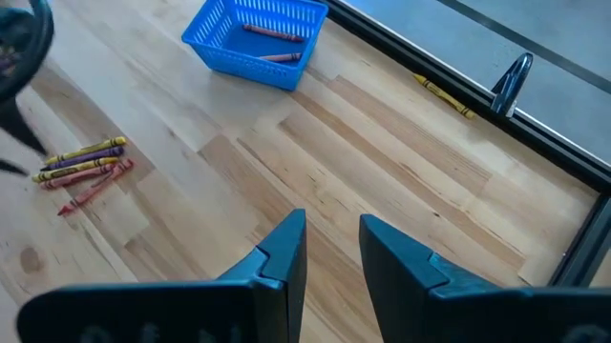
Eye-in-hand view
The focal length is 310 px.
Operator: Forward gap along the tool axis between gripper tips and the blue basket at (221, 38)?
Robot: 0.370m
Operator: Relative to the gripper's current aim, how far over and up or down is the blue basket?
Robot: 0.135m to the left, then 0.078m up
Operator: Fingertips to the red crayon at (124, 166): how far?
Robot: 0.340m
Operator: Estimate how much forward motion is left before the fingertips draw level with the purple crayon at (113, 151).
Robot: 0.255m
